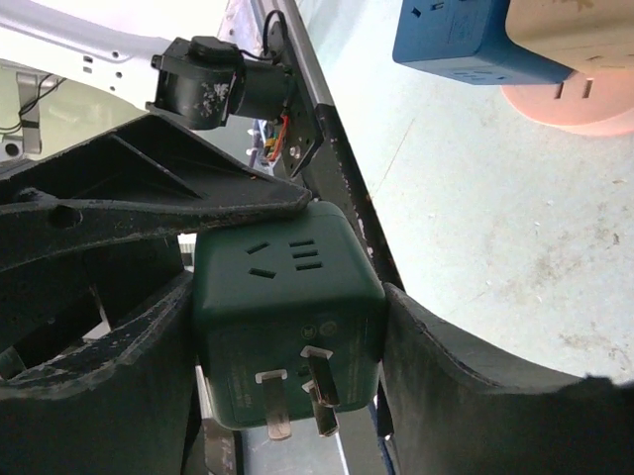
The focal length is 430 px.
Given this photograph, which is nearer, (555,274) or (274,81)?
(555,274)

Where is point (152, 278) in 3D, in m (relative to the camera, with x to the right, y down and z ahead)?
(-0.079, 0.020, 0.199)

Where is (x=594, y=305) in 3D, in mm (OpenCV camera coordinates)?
(138, 34, 219)

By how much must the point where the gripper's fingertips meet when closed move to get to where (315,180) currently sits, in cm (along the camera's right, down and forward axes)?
(0.7, -7.8, 30.0)

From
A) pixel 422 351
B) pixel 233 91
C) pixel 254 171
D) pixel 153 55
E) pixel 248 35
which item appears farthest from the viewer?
pixel 248 35

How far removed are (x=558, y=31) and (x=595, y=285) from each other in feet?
0.42

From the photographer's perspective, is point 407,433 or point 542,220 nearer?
point 407,433

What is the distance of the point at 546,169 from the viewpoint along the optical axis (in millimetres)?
242

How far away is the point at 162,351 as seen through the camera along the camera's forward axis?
3.93 inches

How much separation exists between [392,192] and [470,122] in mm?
85

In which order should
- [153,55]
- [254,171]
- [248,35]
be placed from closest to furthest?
[254,171], [153,55], [248,35]

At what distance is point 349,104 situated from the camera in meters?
0.40

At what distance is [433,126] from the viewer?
31.3cm

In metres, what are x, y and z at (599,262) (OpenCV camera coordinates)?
(0.140, 0.012, 0.218)

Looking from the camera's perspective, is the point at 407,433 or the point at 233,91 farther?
the point at 233,91

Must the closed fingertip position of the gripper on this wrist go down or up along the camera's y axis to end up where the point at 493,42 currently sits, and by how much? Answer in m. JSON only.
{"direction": "up", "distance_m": 0.096}

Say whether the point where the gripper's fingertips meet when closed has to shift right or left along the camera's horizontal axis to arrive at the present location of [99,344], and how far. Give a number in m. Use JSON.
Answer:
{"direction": "left", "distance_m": 0.037}

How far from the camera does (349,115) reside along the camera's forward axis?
1.320 feet

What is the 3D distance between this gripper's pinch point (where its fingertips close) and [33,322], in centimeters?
10.0

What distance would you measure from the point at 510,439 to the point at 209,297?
0.271 ft

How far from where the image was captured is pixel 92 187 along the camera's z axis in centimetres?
15.2

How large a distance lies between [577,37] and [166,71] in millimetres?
357

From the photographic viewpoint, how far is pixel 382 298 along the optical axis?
0.402 feet

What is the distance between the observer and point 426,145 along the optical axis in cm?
31.8

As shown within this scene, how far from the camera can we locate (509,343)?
0.26m

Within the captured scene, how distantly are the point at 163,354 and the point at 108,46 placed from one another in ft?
1.28

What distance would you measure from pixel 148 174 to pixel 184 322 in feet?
0.22
